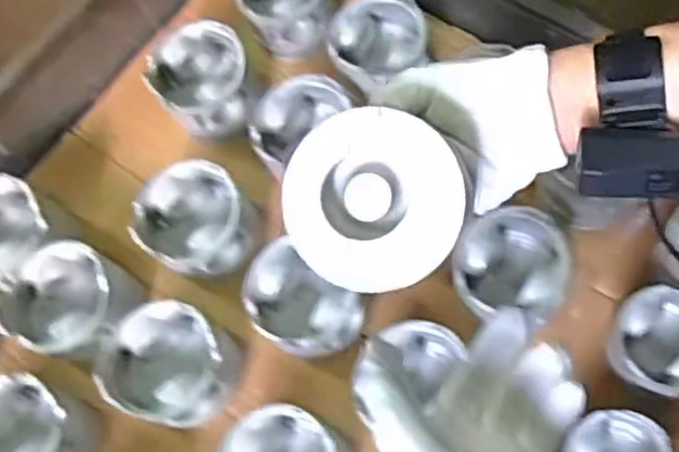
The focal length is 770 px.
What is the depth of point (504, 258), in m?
0.628
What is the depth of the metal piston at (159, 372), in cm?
65.1
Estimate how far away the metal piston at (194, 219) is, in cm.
70.4
